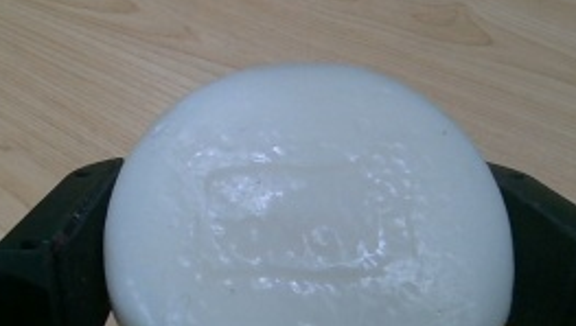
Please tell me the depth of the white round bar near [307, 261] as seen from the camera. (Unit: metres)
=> Roughly 0.069 m from the viewpoint.
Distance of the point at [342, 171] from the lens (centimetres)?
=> It's about 7.5 cm away.
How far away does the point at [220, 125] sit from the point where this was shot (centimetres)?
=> I'd estimate 7.8 cm.
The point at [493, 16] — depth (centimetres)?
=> Roughly 23.9 cm.
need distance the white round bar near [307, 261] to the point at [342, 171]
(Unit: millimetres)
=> They're about 15 mm apart.
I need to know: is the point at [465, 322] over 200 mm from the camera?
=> No.
